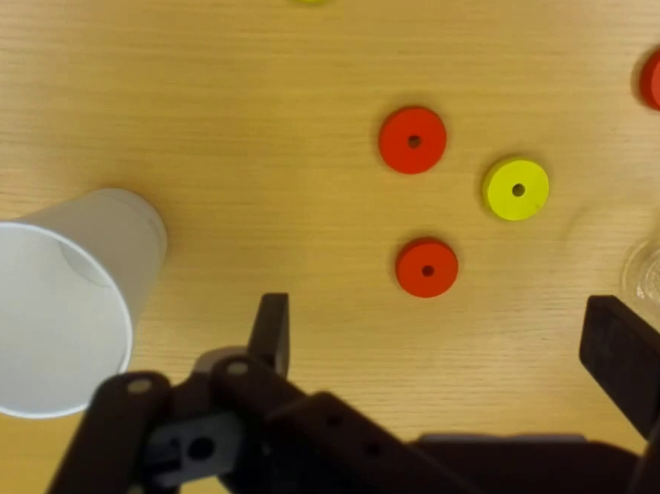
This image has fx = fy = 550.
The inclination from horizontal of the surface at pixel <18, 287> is 88 degrees.
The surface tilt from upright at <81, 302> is 4 degrees.
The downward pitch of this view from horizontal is 69 degrees.
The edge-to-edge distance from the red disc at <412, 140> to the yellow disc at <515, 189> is 1 in.
